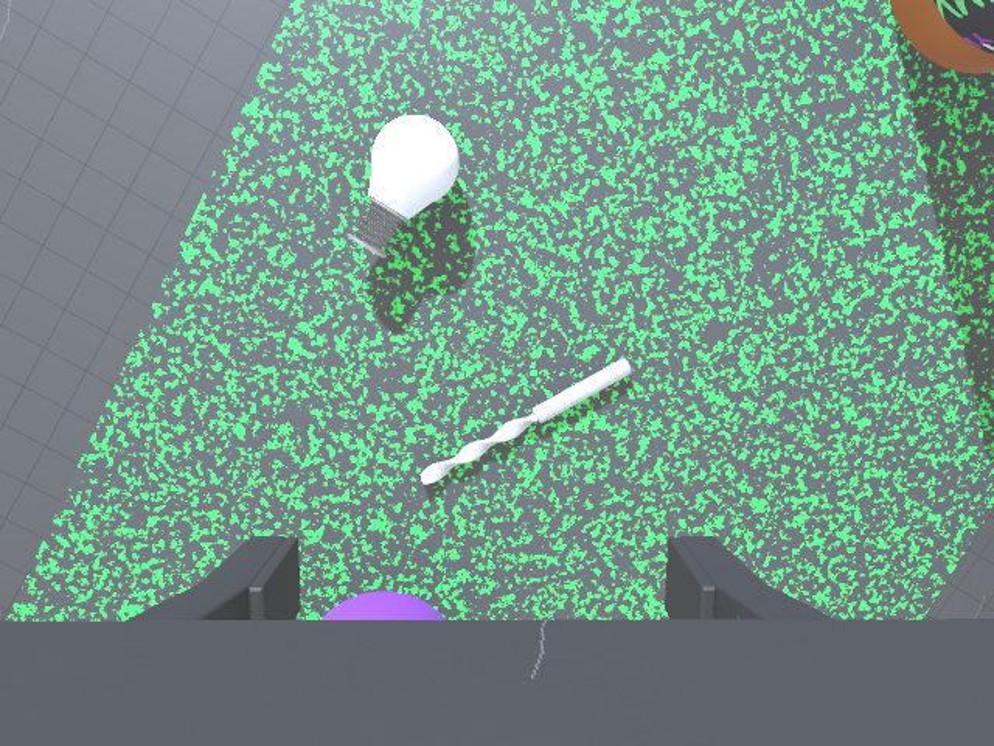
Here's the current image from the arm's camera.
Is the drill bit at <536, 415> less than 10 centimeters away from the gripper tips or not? yes
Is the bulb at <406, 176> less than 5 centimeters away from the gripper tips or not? no
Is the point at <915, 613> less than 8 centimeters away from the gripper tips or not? no
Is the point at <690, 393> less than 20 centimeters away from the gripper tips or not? yes
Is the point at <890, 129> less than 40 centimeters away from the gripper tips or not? yes
